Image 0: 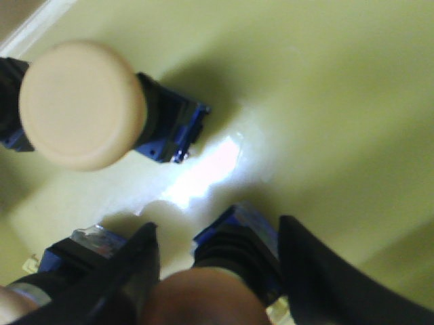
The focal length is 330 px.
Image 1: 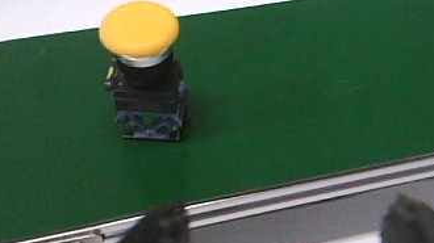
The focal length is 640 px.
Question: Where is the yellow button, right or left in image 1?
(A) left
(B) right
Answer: (A) left

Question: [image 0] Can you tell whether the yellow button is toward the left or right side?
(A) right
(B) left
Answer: (B) left

